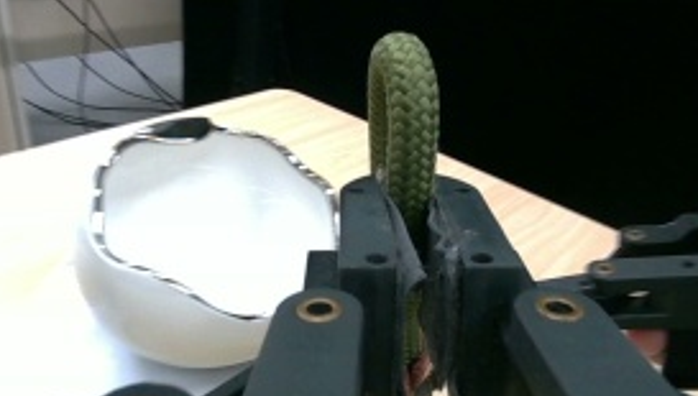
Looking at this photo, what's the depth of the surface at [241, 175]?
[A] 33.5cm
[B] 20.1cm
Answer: A
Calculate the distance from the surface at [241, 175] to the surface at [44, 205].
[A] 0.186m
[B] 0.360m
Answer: A
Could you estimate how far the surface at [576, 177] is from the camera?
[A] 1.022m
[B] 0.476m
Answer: A
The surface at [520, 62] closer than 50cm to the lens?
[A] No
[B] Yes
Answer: A
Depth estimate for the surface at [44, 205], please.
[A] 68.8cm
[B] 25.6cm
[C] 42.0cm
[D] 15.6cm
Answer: C
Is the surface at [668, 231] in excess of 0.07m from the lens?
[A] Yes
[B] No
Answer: A
